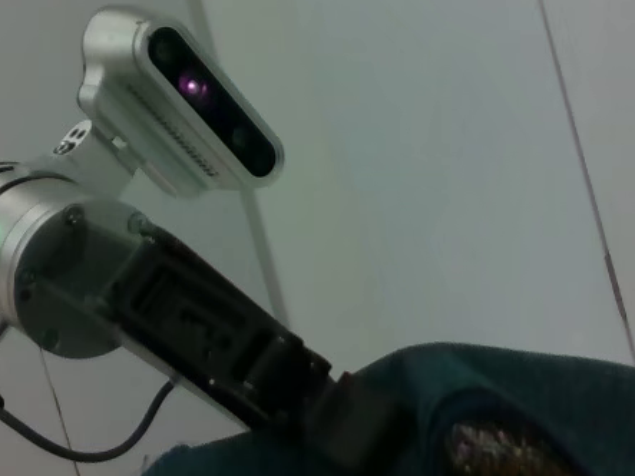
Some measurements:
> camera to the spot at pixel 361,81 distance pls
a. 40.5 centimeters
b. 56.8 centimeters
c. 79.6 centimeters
c.
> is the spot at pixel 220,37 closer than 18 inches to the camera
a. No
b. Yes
a.
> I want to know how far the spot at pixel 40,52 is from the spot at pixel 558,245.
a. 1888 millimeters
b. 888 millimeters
b.
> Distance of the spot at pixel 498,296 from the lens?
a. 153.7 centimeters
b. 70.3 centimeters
b.
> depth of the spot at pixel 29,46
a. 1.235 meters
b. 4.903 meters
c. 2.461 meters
a.
